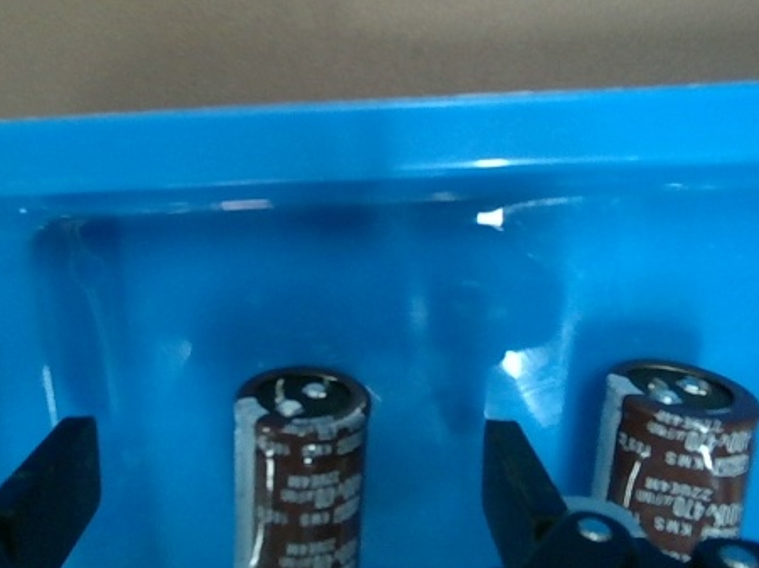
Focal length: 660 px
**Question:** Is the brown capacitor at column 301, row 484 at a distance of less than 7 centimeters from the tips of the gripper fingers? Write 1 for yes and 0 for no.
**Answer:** 1

